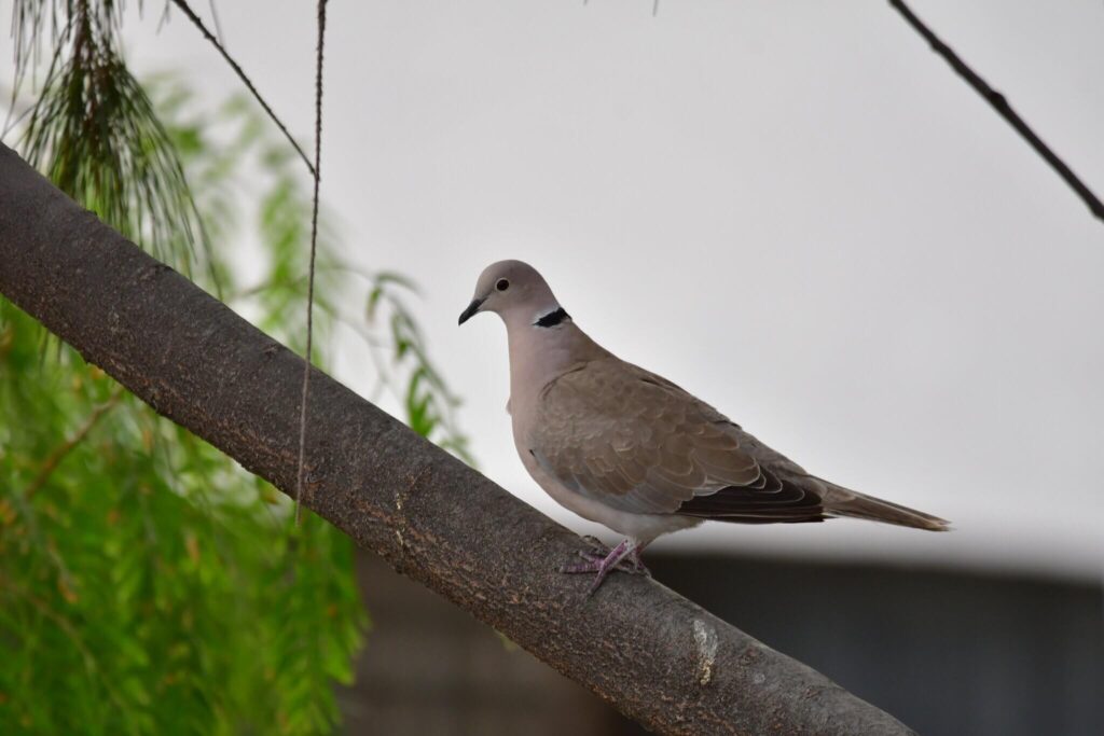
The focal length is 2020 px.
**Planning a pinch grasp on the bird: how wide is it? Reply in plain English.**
The width across the bird works out to 12.4 centimetres.

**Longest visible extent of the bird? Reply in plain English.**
The actual length of the bird is close to 30.0 centimetres.

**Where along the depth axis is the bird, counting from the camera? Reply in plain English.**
The camera's distance to the bird comes out to 114.3 centimetres.

